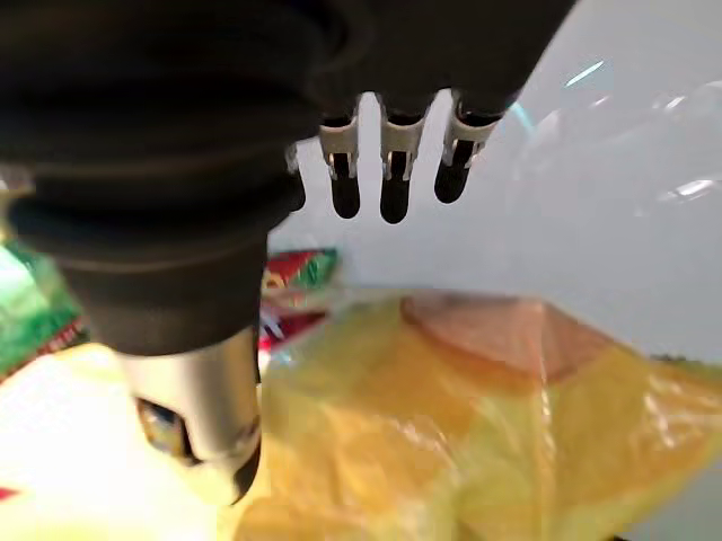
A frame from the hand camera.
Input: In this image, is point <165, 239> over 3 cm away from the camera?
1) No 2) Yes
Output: 2
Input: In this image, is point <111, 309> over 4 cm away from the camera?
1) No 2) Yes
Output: 2
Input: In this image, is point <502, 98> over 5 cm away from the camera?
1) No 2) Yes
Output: 2
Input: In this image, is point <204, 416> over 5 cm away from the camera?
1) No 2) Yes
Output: 2
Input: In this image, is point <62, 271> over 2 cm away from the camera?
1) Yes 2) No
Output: 1
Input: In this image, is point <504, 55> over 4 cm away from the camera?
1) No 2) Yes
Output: 2
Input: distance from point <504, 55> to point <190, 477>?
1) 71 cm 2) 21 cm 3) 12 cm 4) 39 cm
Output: 3
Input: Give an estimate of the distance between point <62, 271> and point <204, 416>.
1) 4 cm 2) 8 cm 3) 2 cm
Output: 1
